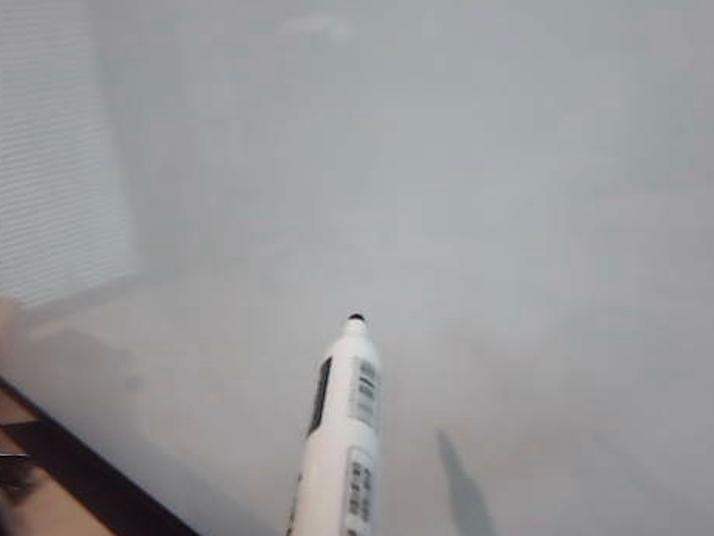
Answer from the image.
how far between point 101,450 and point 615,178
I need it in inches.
22.0 inches
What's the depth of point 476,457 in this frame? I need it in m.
0.262 metres
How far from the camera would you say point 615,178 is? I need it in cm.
19.2 centimetres
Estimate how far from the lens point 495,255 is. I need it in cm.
23.0 centimetres
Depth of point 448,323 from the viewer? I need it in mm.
254 millimetres
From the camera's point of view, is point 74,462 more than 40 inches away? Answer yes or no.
no
